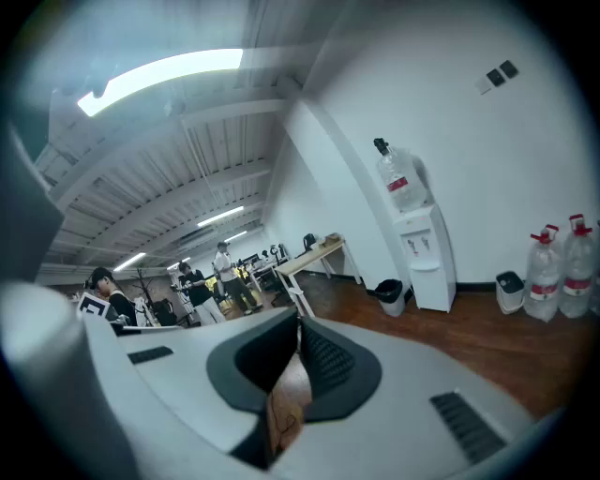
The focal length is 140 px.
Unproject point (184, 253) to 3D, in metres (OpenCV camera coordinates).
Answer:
(-4.501, 0.573, 4.598)

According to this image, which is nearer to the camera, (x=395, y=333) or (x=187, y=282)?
(x=395, y=333)

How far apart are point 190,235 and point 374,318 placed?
571.8cm

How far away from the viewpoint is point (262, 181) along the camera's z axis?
3.83 metres

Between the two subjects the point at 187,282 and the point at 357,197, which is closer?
the point at 357,197

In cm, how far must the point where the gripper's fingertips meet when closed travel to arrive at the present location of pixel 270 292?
415.9

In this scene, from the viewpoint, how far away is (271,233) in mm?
5650

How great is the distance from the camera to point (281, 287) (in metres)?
3.01

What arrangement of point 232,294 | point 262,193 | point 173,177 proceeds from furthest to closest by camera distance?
1. point 262,193
2. point 232,294
3. point 173,177

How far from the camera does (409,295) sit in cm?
119.5

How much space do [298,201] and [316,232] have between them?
714mm

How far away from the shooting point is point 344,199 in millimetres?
1408

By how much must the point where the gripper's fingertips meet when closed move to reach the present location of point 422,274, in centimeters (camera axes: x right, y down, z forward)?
(97.5, 22.6, 78.7)

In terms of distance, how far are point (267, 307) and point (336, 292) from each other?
159.7 cm

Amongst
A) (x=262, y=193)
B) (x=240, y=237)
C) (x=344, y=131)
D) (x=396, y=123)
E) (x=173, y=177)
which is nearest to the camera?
(x=396, y=123)

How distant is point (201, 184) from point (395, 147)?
123.03 inches

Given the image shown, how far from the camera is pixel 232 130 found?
5.898 feet

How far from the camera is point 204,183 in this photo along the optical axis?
239.9cm

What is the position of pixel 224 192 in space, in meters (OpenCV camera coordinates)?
(-2.010, -1.238, 3.421)

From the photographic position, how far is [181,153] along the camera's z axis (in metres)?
1.64

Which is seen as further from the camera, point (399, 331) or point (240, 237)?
point (240, 237)

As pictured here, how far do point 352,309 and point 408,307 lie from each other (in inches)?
25.10

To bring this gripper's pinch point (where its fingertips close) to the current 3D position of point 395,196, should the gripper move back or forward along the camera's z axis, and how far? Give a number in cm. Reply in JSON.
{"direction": "forward", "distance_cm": 82.2}

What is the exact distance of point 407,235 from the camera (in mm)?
909

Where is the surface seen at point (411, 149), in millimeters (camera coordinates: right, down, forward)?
(874, -703, 829)

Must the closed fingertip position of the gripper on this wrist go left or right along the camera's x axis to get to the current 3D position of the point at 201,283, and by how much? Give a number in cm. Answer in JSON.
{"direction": "left", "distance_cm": 179.9}

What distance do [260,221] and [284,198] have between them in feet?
8.51
